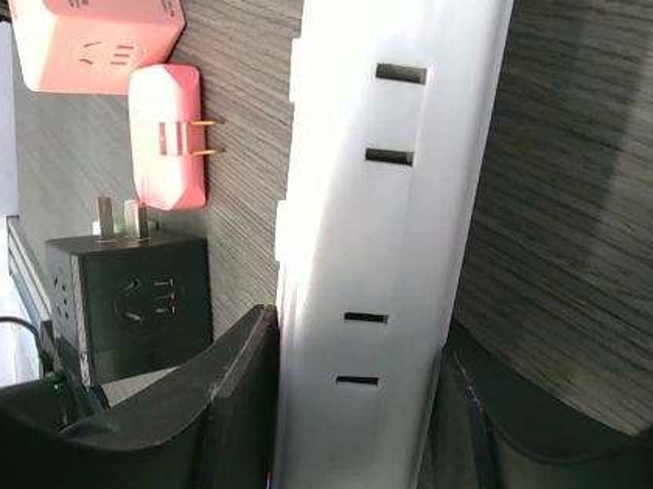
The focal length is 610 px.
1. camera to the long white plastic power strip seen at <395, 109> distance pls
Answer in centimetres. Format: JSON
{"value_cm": 9.6}
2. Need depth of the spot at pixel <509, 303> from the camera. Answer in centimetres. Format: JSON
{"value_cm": 14.6}
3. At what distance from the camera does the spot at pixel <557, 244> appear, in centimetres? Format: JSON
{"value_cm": 13.3}
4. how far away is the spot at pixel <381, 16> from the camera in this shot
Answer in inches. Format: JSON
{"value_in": 3.6}
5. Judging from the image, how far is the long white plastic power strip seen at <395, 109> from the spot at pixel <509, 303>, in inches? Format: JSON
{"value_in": 2.8}
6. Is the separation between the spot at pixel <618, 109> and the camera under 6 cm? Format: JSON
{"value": false}
